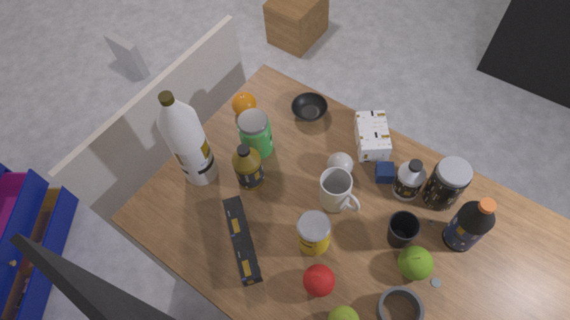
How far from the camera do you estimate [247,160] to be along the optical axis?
3.019ft

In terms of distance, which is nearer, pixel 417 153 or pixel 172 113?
pixel 172 113

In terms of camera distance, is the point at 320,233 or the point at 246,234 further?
the point at 246,234

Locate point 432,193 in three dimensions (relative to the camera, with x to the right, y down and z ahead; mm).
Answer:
(341, 77, 912)

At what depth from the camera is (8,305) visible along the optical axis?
1787mm

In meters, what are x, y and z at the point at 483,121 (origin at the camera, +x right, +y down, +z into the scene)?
(1.089, -0.211, 2.157)

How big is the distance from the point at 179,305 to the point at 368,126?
1.245m

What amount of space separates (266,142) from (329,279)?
375 millimetres

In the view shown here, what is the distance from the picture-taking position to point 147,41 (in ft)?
8.680

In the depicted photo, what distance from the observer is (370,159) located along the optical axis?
103.1cm

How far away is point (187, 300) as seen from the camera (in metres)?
1.763

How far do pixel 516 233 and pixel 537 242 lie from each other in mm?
47

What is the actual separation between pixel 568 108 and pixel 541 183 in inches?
21.36

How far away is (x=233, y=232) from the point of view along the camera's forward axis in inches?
36.27

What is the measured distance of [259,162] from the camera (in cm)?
94.0

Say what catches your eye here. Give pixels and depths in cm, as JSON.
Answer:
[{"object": "ball", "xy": [340, 161], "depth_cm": 97.1}, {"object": "box", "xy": [372, 136], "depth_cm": 100.7}, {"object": "jar", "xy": [446, 183], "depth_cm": 84.9}]

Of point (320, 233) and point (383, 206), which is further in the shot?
point (383, 206)

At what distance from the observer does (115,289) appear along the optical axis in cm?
112.5
